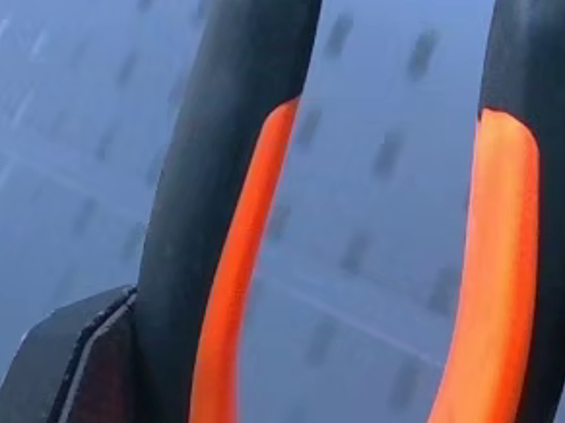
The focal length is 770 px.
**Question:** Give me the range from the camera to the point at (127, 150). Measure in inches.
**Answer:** approx. 8.5 inches

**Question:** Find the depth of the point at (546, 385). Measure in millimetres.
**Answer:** approx. 86 millimetres

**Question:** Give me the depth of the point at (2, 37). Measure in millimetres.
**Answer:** approx. 253 millimetres

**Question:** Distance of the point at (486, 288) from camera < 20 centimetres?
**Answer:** yes

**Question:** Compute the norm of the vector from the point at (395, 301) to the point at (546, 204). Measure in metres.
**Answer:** approx. 0.083 metres

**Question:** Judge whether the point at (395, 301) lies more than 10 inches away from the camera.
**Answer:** no

